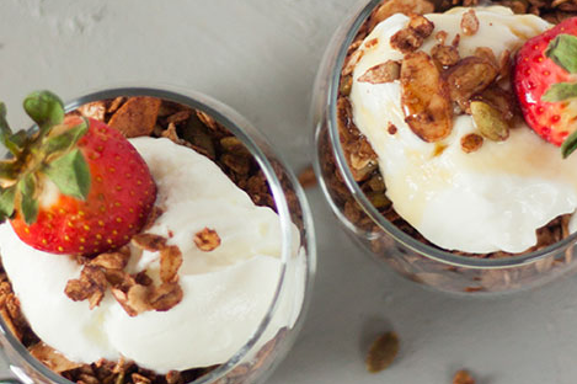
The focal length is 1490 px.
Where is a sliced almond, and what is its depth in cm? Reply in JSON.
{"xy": [426, 97], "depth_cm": 33.6}
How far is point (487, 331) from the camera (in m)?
0.410
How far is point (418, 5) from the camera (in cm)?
36.1
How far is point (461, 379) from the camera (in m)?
0.407
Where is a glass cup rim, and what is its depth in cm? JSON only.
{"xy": [284, 261], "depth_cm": 35.1}
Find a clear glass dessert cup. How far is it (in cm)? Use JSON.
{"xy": [217, 376], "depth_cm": 34.6}
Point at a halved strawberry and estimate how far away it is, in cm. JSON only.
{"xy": [67, 181], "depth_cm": 31.4}
